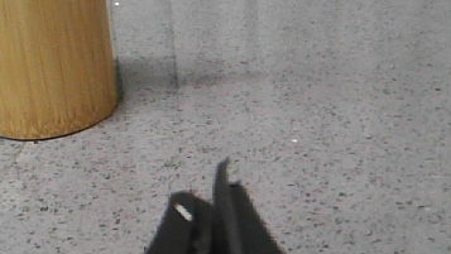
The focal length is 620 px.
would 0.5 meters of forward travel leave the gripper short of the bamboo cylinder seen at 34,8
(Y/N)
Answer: N
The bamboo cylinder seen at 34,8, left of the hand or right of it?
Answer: From what I can see, left.
